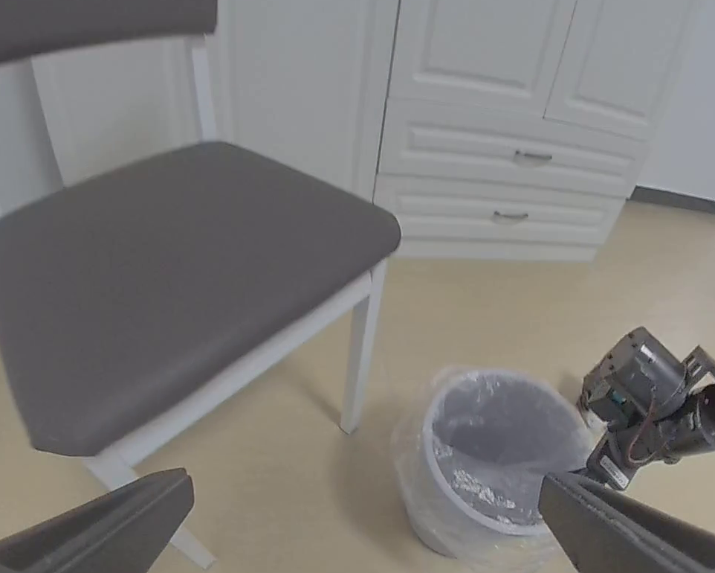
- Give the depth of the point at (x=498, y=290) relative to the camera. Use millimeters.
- about 1040 mm
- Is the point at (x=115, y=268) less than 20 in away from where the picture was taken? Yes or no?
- yes
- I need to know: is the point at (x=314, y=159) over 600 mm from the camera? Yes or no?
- yes
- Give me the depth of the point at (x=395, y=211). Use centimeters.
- about 100.2 cm
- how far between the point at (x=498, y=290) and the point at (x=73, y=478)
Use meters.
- about 1.073 m
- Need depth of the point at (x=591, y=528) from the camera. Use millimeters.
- about 62 mm
